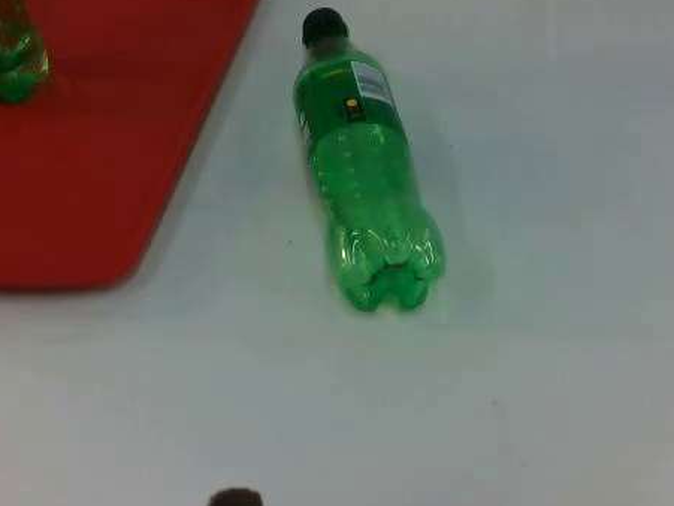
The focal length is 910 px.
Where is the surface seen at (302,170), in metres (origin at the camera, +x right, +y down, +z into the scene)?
(-0.022, -0.051, 0.573)

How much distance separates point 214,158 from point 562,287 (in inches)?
9.02

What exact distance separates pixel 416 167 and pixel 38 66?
26.2cm

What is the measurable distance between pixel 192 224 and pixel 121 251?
46mm

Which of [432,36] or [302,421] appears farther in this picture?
[432,36]

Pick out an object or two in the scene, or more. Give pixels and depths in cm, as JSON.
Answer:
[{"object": "tray", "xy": [97, 142], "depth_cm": 58.7}]

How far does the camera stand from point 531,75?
0.636 meters

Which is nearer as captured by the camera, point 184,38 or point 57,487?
point 57,487

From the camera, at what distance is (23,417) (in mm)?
450

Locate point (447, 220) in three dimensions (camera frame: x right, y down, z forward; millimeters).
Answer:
(65, -19, 543)

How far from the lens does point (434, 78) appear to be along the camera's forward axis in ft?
2.086

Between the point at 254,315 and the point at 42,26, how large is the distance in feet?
1.047

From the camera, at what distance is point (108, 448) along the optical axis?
1.437ft

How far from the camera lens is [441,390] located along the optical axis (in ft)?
1.513

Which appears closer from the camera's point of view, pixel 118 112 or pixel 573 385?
pixel 573 385

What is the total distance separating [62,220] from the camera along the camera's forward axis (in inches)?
21.26

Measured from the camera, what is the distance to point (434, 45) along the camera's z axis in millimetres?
661

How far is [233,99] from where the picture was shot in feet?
2.042
